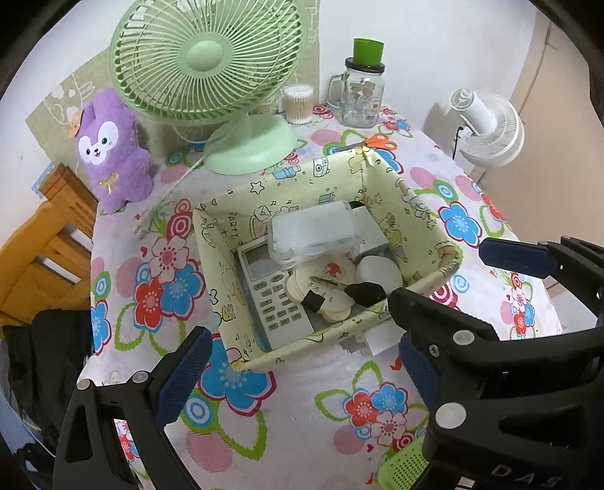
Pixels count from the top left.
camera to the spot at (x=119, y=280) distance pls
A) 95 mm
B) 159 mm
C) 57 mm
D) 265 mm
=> D
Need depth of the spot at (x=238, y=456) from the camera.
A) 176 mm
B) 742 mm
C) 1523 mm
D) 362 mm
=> A
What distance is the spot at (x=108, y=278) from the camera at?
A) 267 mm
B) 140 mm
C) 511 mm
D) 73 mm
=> A
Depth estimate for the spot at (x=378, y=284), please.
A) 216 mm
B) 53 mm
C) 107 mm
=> A
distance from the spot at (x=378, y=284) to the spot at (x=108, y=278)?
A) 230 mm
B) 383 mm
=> B
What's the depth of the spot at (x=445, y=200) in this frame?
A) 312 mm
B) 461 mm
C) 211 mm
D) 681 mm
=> A
